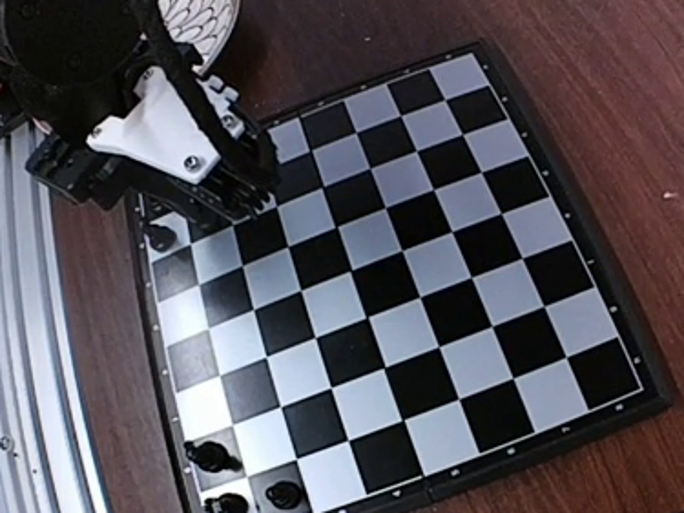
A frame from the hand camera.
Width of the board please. 11.0 in
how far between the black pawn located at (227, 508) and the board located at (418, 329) 5.8 in
